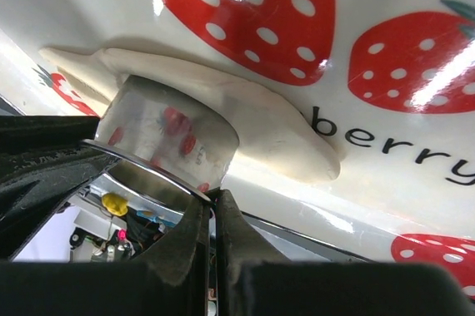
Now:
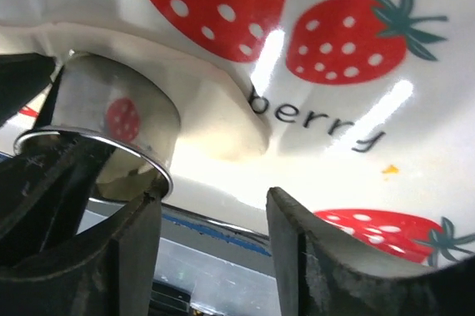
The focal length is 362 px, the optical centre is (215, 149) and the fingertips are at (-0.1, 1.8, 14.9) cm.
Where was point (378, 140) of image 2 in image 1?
out of view
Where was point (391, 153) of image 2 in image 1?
out of view
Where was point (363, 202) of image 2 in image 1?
[474, 234]
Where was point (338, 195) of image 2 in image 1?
[438, 224]
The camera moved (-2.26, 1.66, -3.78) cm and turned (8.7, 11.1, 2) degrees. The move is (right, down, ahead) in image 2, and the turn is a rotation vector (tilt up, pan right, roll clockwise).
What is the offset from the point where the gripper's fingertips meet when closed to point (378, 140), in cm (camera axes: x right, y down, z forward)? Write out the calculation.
Same point in image 1: out of view, so can't triangulate
Estimated depth ≈ 13.5 cm
Right of the camera = (x - centre x) · depth / focal length = (378 - 215) · 13.5 / 362 = 6.1 cm
Down from the camera = (y - centre y) · depth / focal length = (140 - 149) · 13.5 / 362 = -0.3 cm
From the fingertips = (right, down, depth) - fingertips = (6.1, -0.3, 13.5) - (-0.1, 1.8, 14.9) = (6.2, -2.1, -1.4) cm
Would the fingertips close on that exact spot? no
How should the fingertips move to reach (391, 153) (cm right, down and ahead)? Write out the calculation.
Same point in image 1: out of view, so can't triangulate
Estimated depth ≈ 13.9 cm
Right of the camera = (x - centre x) · depth / focal length = (391 - 215) · 13.9 / 362 = 6.8 cm
Down from the camera = (y - centre y) · depth / focal length = (153 - 149) · 13.9 / 362 = 0.2 cm
From the fingertips = (right, down, depth) - fingertips = (6.8, 0.2, 13.9) - (-0.1, 1.8, 14.9) = (6.9, -1.6, -1.0) cm
Would the fingertips close on that exact spot? no
